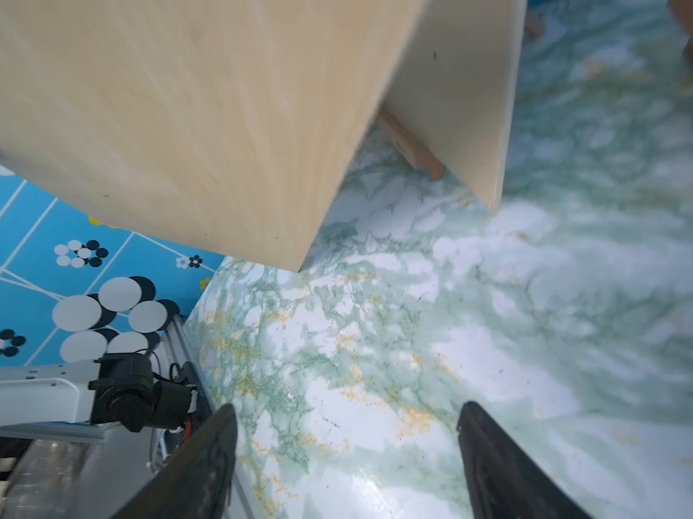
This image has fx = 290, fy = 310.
how about the spot at pixel <561, 465>, is it farther than 8.2 cm from the camera
Write 1 for yes and 0 for no.
=> 1
Where along the depth axis is the spot at pixel <383, 497>, counting from the camera, in centimetres? Roughly is fine. Number only.
=> 25
How far away from the viewer does the spot at pixel <180, 274> sit, in centimetres? Roughly is fine. Number only.
=> 70
What's the distance from my viewpoint to the spot at pixel <50, 446>, in centimetres? Roughly is fine. Number only.
=> 65
In this image, which is closer: the spot at pixel <65, 371> or the spot at pixel <168, 142>?
=> spot at pixel <168, 142>
Estimate the camera's range to the spot at pixel <151, 152>. Measure in centimetres. Roughly is fine. Number only.
=> 19
